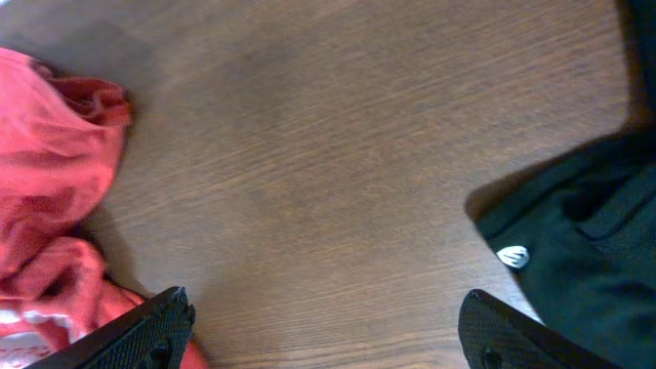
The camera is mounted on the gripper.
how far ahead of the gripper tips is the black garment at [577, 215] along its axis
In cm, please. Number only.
11.1
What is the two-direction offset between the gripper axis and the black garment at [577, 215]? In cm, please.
right 15.9 / down 3.4
